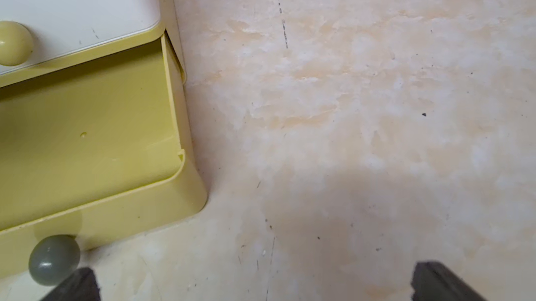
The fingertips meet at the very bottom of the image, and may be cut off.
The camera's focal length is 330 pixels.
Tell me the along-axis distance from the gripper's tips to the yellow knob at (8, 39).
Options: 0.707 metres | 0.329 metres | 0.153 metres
0.153 metres
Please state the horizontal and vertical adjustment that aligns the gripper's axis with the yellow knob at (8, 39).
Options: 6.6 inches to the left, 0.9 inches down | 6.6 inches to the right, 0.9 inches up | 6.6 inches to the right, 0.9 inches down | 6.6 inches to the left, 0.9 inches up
6.6 inches to the left, 0.9 inches up
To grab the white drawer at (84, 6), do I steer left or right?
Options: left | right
left
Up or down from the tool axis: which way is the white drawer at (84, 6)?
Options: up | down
up
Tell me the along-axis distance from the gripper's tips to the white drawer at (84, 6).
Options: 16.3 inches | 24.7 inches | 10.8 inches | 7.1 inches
7.1 inches
